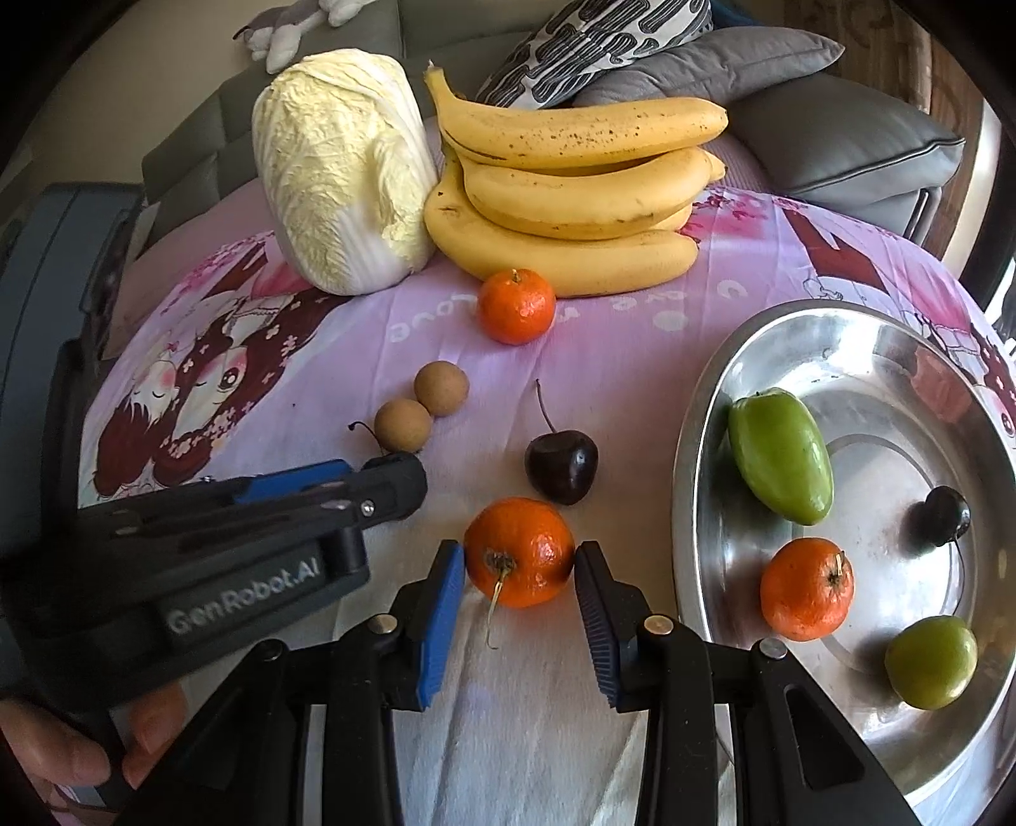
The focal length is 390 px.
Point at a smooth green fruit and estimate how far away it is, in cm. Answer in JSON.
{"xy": [781, 454], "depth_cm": 11.4}
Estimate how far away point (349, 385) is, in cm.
20.0
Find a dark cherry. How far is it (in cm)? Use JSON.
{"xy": [562, 460], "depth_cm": 14.2}
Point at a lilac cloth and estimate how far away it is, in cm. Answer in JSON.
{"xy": [520, 738], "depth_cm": 10.5}
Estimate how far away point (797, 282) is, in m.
0.20
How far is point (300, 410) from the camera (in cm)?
19.9
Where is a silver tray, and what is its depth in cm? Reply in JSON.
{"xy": [844, 359], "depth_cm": 14.7}
